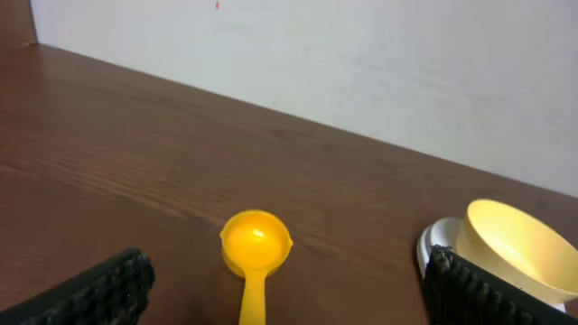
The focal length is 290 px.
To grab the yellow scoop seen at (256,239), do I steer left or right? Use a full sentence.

To reach the yellow scoop seen at (256,239), the hand has to go left.

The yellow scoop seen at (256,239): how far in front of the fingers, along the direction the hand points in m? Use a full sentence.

For the fingertips to be even with the yellow scoop seen at (256,239), the arm must advance 0.168 m.

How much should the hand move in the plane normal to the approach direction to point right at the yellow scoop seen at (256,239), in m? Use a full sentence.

To line the gripper up with the yellow scoop seen at (256,239) in its own frame, it should move 0.036 m left and 0.134 m down.

